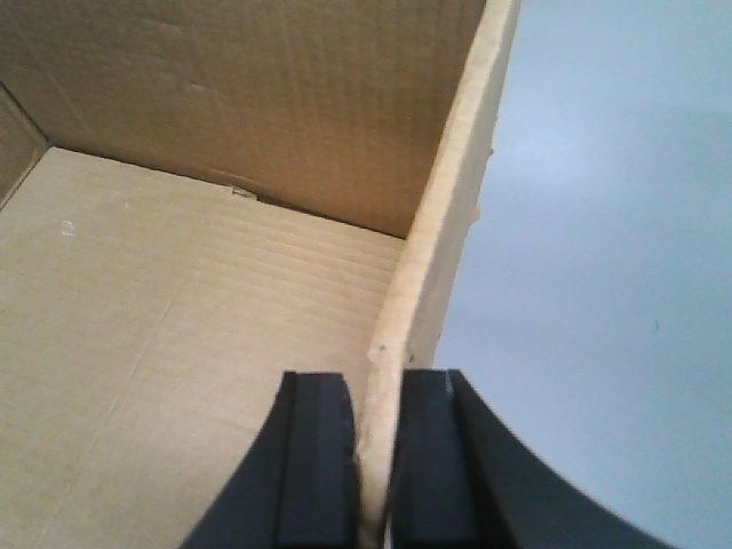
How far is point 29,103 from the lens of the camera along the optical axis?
1.100ft

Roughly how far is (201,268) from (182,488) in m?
0.117

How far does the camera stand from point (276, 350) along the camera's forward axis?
296 millimetres

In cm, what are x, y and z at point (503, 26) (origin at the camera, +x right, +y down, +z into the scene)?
(3.0, -5.0, 12.4)

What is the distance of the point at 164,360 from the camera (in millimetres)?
297

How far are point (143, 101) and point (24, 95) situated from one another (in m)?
0.083

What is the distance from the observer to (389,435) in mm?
85

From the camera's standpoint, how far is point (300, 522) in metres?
0.070

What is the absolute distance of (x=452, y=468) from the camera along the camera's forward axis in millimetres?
80

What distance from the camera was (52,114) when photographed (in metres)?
0.342

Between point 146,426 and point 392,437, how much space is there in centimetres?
23.3

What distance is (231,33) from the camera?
24.0cm

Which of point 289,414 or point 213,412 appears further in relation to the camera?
point 213,412

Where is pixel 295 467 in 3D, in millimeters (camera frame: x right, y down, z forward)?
(-9, 29, 78)

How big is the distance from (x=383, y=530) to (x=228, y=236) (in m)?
0.272

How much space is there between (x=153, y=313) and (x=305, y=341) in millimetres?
86

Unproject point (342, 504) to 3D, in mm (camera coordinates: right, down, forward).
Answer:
(-3, 32, 73)

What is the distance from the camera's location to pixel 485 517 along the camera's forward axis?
0.230 feet

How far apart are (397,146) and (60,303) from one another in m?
0.206

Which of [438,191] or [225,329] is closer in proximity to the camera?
[438,191]

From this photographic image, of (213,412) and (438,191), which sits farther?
(213,412)
